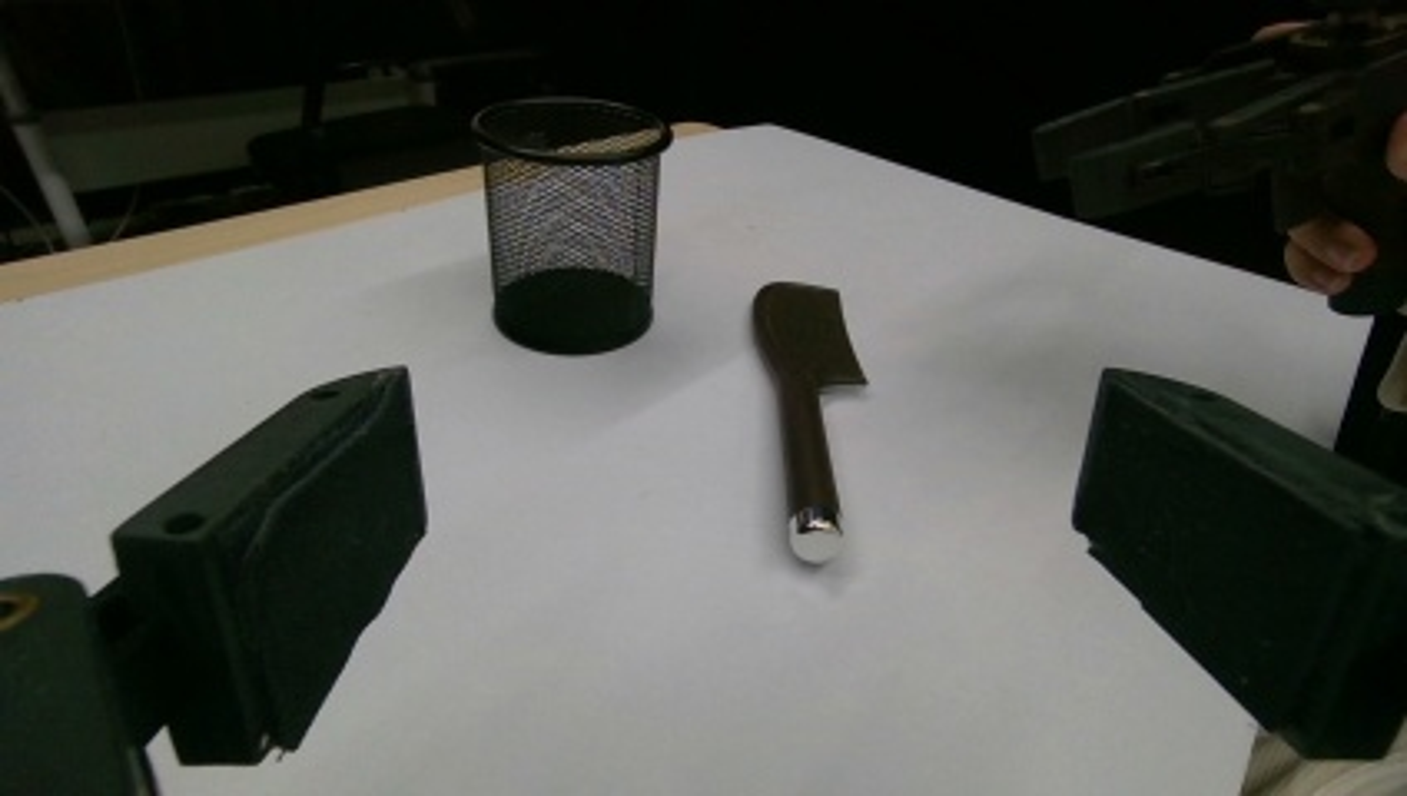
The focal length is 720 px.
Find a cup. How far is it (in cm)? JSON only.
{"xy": [565, 207], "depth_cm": 30.9}
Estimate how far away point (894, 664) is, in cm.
22.8
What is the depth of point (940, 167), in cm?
130.0
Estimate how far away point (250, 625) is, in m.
0.062
